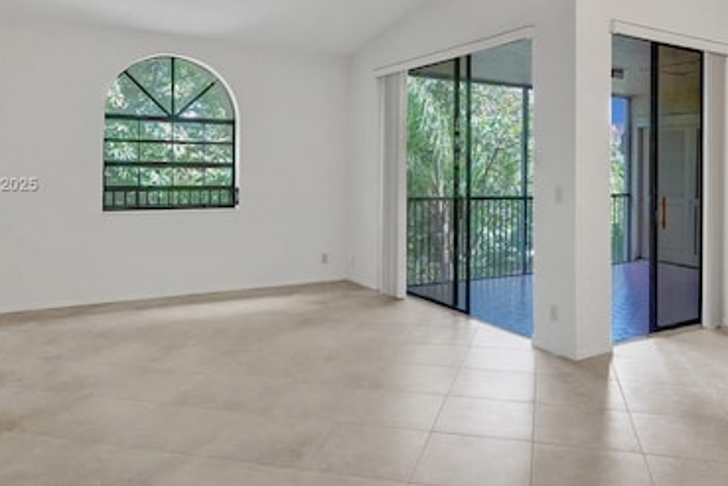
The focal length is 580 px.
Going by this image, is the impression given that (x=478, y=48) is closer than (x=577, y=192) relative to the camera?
No

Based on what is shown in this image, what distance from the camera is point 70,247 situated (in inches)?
214

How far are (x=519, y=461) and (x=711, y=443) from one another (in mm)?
914

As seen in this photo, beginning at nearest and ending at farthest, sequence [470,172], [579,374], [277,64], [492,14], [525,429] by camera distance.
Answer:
[525,429] < [579,374] < [492,14] < [470,172] < [277,64]

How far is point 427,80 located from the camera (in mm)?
5468

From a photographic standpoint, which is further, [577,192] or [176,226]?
[176,226]

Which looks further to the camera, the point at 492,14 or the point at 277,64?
the point at 277,64

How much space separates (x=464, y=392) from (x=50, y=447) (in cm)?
200

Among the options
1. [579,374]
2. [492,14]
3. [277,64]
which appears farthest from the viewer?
[277,64]

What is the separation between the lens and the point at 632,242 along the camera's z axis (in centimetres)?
696

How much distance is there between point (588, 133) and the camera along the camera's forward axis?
12.1ft

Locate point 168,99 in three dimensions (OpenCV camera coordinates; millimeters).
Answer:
(-1865, -1407, 5751)

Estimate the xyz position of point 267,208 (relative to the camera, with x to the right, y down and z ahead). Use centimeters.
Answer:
(-98, -38, 619)

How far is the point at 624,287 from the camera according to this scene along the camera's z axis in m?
5.94

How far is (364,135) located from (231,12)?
1.82 metres

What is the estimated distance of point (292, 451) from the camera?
2687 millimetres

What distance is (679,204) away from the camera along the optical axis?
14.7 ft

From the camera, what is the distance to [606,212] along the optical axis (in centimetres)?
381

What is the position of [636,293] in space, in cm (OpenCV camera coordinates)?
(270, 49, 561)

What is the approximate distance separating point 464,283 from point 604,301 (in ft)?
4.96

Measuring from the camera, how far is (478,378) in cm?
353

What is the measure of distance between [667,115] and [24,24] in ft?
17.7

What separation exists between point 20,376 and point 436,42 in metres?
3.83
